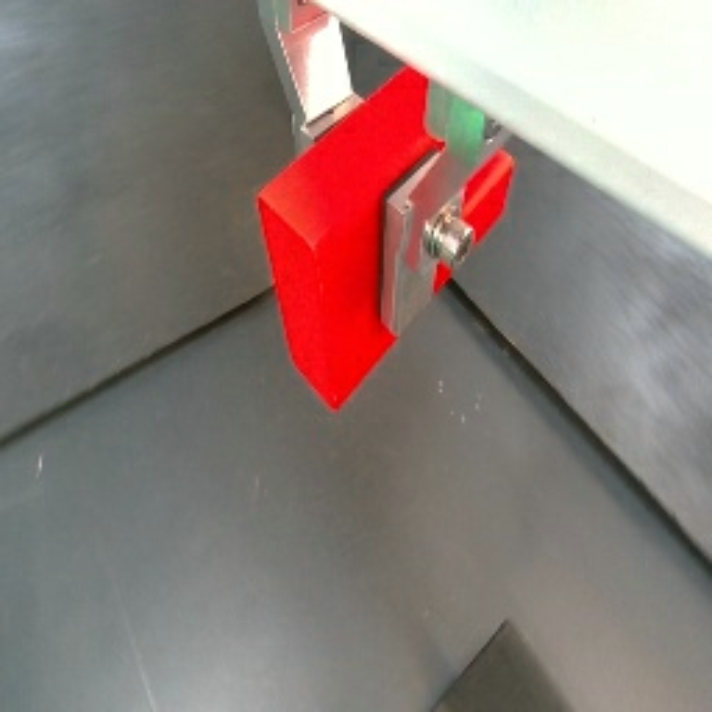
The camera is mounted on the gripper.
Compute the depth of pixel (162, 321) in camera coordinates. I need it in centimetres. 26.4 cm
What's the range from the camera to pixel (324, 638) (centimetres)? 20.2 cm
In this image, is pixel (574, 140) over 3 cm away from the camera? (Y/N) Y
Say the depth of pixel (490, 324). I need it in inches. 12.1 in
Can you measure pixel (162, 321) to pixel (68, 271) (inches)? 2.1 in
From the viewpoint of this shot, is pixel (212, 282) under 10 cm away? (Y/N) N
